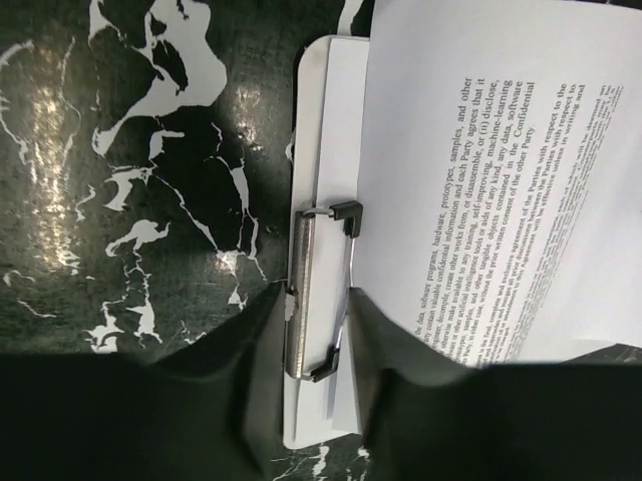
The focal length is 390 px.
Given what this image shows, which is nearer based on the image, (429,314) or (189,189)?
(189,189)

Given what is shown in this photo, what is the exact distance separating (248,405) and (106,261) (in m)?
0.103

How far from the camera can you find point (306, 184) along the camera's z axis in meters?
0.156

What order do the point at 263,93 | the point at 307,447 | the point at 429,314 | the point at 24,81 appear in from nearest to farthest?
the point at 24,81
the point at 263,93
the point at 429,314
the point at 307,447

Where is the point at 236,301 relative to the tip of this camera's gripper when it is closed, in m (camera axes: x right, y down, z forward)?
(-0.036, 0.006, 0.021)

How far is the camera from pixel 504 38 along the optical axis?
147 mm

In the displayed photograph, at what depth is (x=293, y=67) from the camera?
0.135 meters

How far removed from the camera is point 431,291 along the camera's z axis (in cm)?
19.2

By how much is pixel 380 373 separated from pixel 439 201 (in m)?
0.121

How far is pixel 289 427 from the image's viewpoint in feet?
0.724

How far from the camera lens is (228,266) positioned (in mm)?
161

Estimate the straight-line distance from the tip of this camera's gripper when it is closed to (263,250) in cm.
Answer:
3.2

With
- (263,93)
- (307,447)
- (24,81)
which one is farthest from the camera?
(307,447)

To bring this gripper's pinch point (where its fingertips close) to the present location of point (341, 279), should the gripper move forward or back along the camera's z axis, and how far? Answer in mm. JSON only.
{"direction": "forward", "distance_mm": 27}

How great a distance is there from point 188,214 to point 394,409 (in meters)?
0.113

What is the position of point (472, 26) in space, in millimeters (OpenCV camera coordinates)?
(56, -81, 144)

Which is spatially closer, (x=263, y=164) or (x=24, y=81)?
(x=24, y=81)

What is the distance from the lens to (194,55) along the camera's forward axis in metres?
0.122

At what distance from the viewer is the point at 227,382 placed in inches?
2.14

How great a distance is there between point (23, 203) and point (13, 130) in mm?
23

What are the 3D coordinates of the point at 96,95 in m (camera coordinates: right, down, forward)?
(-0.068, -0.045, 0.117)

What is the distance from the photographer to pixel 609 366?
0.113 ft

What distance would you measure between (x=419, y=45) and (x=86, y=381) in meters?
0.151

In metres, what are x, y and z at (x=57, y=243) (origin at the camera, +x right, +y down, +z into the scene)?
(-0.090, 0.000, 0.132)

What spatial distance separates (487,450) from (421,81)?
0.142 metres

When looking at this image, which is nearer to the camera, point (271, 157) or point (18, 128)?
point (18, 128)

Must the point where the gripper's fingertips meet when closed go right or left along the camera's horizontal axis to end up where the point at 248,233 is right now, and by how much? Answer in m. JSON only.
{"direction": "left", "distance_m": 0.028}
